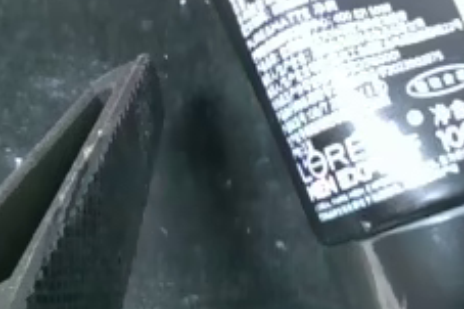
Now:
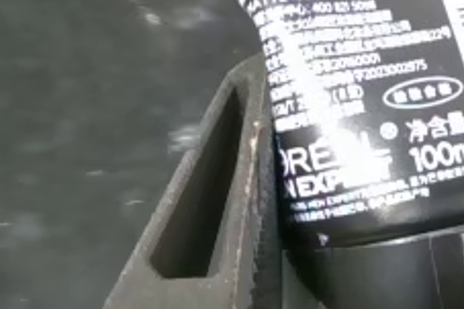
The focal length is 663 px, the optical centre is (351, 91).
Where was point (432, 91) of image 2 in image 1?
moved
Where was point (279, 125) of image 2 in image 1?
moved
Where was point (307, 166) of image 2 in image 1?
moved
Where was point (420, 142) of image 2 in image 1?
moved
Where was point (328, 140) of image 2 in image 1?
moved
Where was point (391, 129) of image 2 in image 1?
moved
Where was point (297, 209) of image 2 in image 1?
moved
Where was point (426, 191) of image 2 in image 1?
moved
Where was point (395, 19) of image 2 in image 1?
moved
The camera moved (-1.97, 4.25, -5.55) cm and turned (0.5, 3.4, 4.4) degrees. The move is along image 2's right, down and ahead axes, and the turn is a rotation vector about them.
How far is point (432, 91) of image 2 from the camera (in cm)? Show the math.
Match in image 1: it moved, so can't triangulate
Depth by eye ≈ 10.3 cm
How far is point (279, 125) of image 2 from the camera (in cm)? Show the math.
Match in image 1: it moved, so can't triangulate
Depth by eye ≈ 10.3 cm
